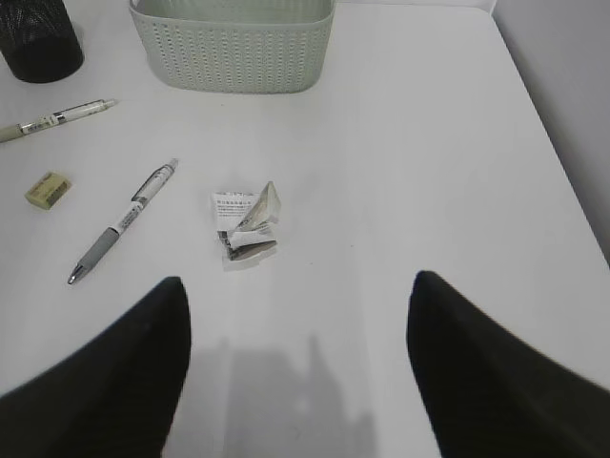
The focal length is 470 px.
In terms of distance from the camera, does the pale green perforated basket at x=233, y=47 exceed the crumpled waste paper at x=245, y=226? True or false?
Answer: True.
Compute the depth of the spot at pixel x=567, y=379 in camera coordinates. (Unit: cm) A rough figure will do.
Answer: It's 7cm away.
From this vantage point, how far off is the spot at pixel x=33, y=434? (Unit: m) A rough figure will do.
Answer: Looks like 0.06m.
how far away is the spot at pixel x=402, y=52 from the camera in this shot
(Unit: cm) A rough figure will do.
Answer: About 58cm from the camera.
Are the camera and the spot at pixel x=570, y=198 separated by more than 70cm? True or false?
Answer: False.
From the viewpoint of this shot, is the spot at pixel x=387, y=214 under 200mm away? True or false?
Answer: False.
